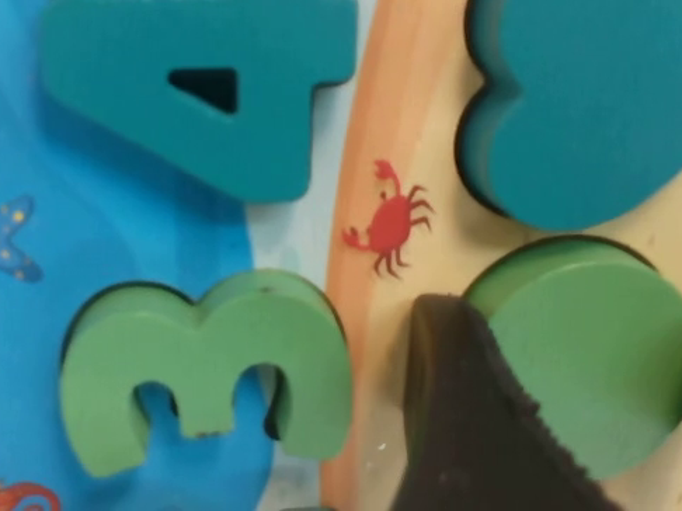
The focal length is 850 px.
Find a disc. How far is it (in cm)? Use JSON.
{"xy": [591, 350], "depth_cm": 11.3}
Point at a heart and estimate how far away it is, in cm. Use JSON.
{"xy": [597, 77], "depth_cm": 10.3}
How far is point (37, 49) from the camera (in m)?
0.102
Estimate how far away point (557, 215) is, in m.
0.107
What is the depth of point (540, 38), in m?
0.101
